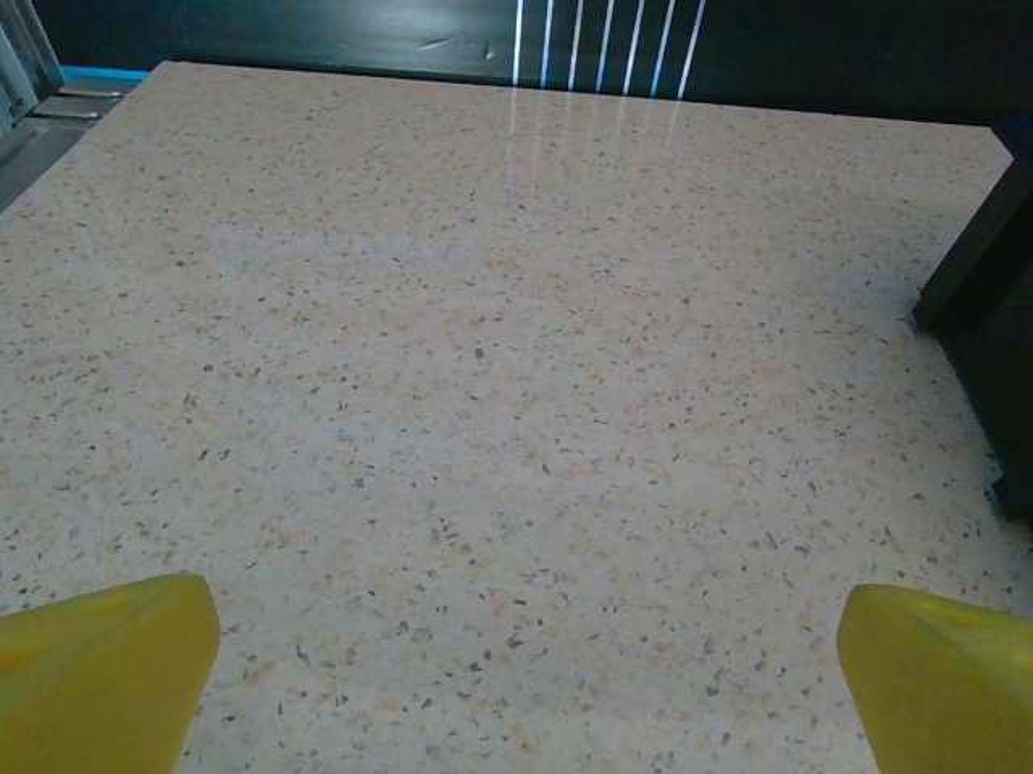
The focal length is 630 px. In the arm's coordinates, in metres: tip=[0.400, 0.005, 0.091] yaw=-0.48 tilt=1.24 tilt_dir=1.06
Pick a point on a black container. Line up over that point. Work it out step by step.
Black container: at (985, 258)
Where the gripper would land: (497, 758)
Error right in the image ≈ 0.172 m
Error up in the image ≈ 0.155 m
Image right, in the arm's axes = (cos(yaw), sin(yaw)) = (cos(-0.48), sin(-0.48)) = (0.887, -0.462)
Image up, in the arm's axes = (-sin(yaw), cos(yaw)) = (0.462, 0.887)
Move = error right * image right + error up * image up = 0.172 * (0.887, -0.462) + 0.155 * (0.462, 0.887) = (0.224, 0.058) m
Target = tip + move = (0.400, 0.005) + (0.224, 0.058) = (0.624, 0.063) m
Distance to move = sqrt(0.224^2 + 0.058^2) = 0.231 m
Lined up before the move (within 0.02 m)? 0.231 >= 0.02, so no
